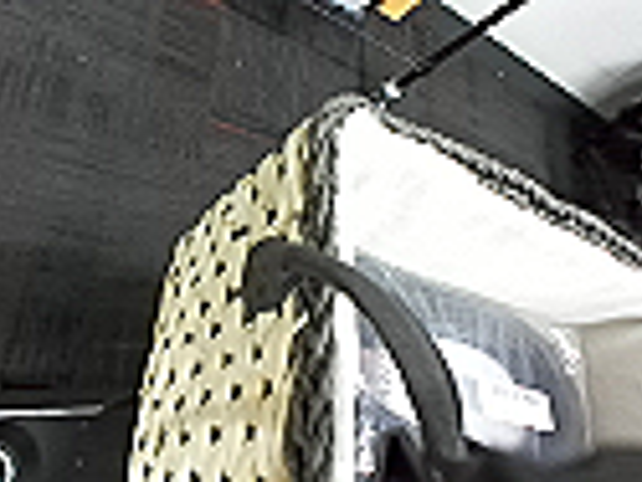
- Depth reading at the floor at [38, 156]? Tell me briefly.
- 75 cm or so.
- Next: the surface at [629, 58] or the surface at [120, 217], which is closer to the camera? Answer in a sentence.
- I'd say the surface at [120, 217].
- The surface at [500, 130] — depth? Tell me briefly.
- Looks like 161 cm.
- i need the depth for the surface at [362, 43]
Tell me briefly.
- Estimated at 128 cm.
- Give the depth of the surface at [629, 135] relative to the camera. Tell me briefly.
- 194 cm.
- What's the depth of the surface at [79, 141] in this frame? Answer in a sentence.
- That's 79 cm.
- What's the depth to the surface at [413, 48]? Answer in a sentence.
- The camera is 138 cm from the surface at [413, 48].
